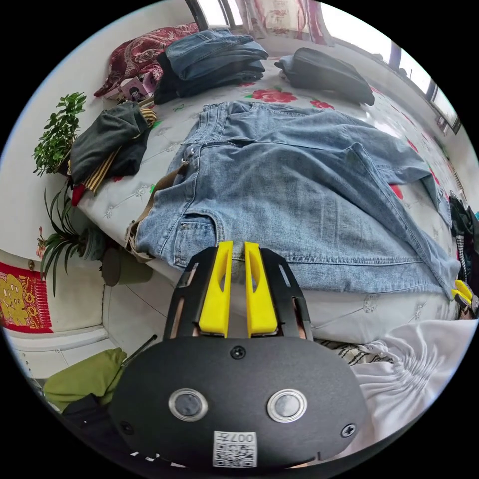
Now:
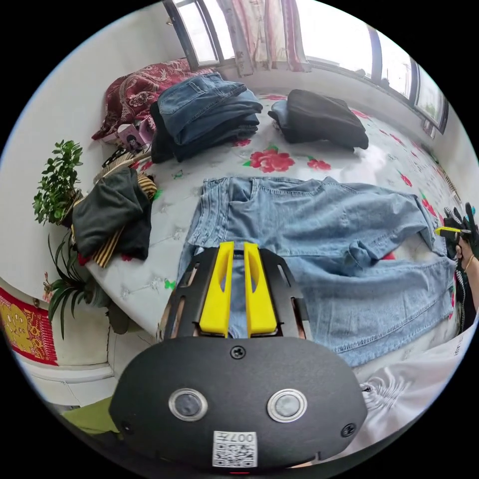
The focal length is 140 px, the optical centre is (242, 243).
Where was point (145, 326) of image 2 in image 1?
[123, 238]
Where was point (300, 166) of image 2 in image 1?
[302, 102]
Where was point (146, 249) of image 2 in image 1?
[138, 163]
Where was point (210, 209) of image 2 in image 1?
[207, 123]
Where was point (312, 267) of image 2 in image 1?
[310, 153]
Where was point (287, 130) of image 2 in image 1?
[292, 76]
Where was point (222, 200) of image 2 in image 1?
[221, 115]
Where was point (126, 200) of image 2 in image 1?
[126, 123]
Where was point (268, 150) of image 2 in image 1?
[272, 89]
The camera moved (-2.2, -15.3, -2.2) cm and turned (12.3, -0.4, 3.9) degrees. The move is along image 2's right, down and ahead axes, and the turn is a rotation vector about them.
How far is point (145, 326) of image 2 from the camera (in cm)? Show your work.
Match in image 1: (123, 238)
Lens distortion: too large to triangulate
Depth ≈ 27.6 cm
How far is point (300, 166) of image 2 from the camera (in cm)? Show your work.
Match in image 1: (302, 102)
Lens distortion: too large to triangulate
Depth ≈ 41.1 cm
